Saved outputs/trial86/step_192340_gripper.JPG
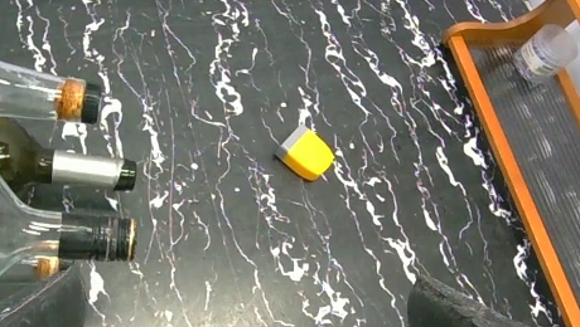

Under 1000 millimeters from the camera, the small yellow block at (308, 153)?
yes

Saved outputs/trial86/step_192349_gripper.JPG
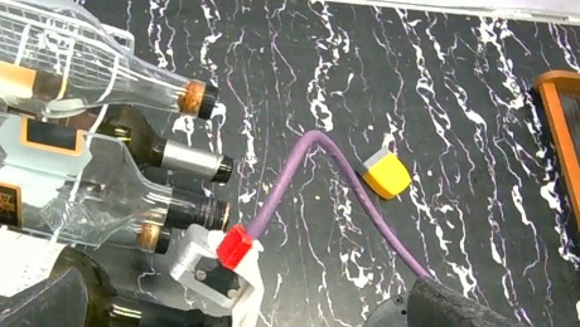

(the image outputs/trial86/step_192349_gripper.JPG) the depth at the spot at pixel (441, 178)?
683 millimeters

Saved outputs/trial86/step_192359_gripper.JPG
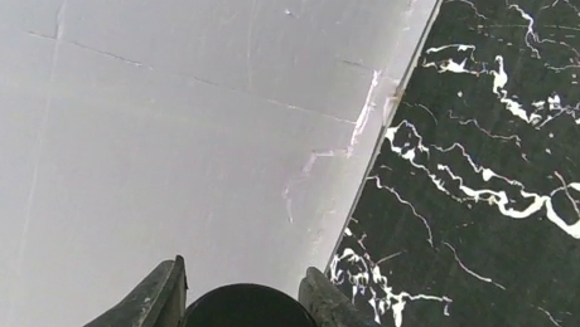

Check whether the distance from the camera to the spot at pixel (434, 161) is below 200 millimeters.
no

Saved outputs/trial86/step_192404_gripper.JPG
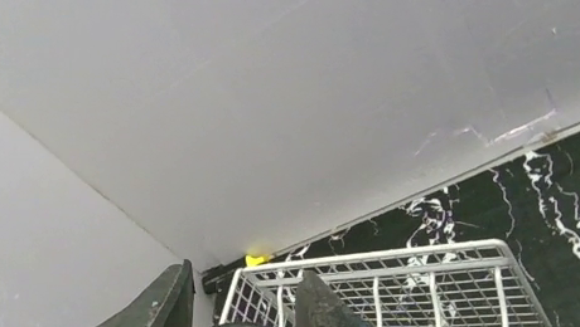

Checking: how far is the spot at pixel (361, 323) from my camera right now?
102 millimeters

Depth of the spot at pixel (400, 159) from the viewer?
586 millimeters

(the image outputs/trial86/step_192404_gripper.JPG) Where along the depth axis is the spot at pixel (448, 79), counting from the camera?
529 millimeters

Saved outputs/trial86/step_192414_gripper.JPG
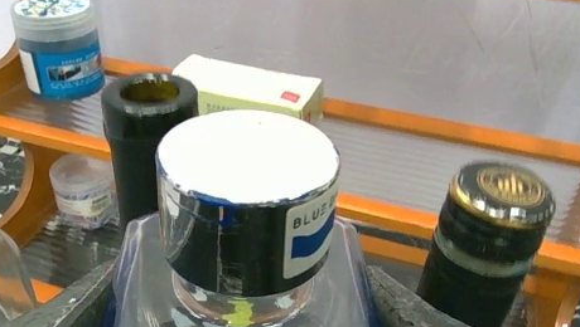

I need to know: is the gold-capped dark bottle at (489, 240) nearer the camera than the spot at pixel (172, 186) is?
no

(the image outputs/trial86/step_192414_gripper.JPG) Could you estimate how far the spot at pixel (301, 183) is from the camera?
96 millimeters

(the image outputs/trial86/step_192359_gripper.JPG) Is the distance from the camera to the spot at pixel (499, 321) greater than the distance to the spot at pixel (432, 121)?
no

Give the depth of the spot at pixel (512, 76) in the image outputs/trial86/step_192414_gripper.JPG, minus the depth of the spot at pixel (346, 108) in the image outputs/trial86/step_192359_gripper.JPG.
94 millimeters

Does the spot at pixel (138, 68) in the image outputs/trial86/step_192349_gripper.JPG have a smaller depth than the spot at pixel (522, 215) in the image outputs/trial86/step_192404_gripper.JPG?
yes

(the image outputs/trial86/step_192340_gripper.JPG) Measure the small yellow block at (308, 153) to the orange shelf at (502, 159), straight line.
262 millimeters

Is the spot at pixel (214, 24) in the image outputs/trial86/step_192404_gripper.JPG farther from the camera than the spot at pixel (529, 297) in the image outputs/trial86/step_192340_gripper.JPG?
no

